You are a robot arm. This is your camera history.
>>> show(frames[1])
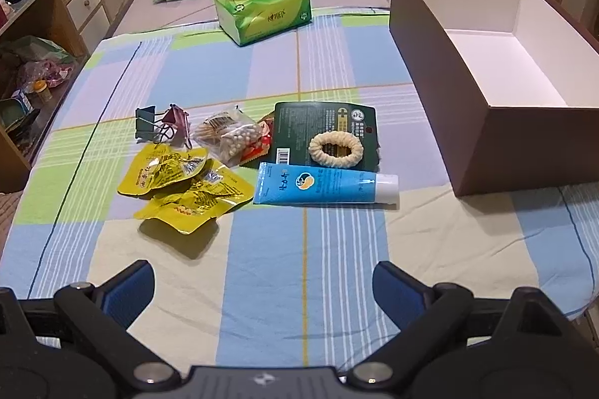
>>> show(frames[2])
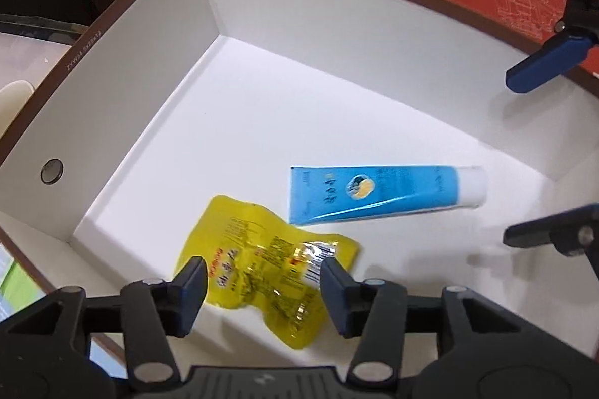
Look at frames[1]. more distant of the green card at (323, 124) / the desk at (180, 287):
the green card
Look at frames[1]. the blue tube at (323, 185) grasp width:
36 mm
